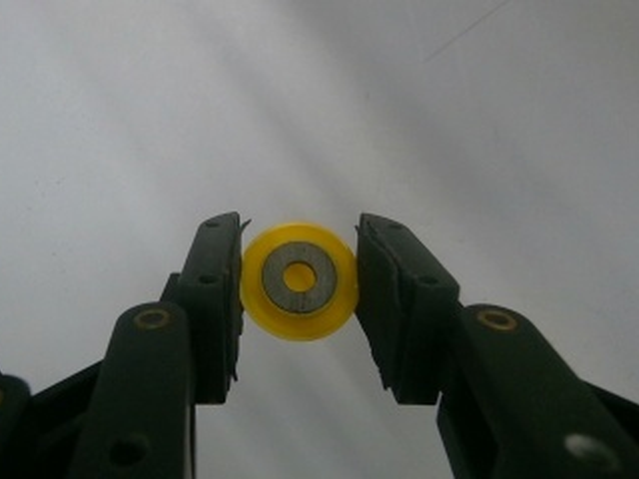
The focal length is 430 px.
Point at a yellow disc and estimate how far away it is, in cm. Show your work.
Pixel: (292, 324)
Opposite edges: (299, 224), (299, 340)
Size in pixels = 340 − 224 = 116 px
Real size ≈ 2.4 cm
Distance = focal length × real size ÷ size in pixels = 430 × 2.4 ÷ 116 = 8.9 cm
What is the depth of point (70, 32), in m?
0.189
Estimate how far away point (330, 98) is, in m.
0.179
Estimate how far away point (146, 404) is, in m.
0.055
